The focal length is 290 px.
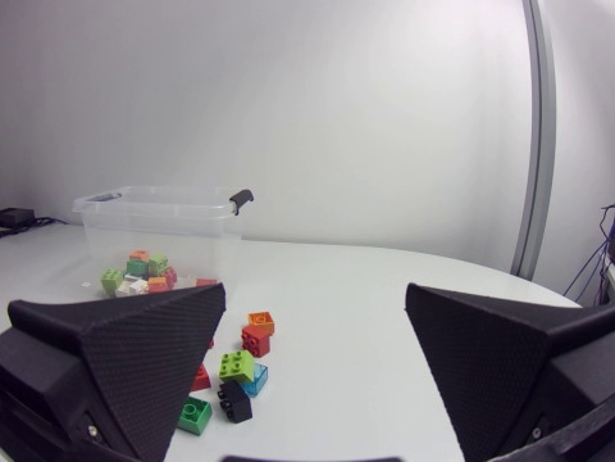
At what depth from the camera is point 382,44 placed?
667 mm

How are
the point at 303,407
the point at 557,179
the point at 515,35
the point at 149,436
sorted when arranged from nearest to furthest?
the point at 149,436
the point at 303,407
the point at 515,35
the point at 557,179

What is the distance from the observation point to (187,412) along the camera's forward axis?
222 millimetres

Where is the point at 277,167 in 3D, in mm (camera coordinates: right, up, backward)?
(-82, 171, -775)

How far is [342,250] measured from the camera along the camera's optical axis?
0.767 m

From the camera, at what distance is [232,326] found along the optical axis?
407 millimetres

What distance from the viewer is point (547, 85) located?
447mm

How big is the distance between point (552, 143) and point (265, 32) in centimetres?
80.0

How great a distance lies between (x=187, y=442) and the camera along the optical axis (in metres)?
0.204

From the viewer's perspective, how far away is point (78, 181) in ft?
2.604

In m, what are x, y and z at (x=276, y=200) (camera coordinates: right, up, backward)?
(-0.087, 0.083, -0.800)

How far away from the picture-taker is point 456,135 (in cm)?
73.3

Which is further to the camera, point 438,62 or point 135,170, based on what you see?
point 135,170

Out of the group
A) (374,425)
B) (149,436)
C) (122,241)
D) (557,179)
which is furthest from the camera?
(557,179)

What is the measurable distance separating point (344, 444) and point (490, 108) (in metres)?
0.911

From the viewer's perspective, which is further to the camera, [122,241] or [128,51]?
[128,51]

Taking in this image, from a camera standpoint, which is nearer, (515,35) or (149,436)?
(149,436)

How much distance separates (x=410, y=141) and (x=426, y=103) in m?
0.123

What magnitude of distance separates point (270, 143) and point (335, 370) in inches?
23.84

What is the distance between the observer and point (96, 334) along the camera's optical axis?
42 mm

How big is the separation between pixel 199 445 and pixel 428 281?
20.81 inches

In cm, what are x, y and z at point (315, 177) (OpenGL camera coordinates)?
(2.2, 14.4, -78.0)

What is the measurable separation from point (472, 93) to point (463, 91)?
0.107 feet
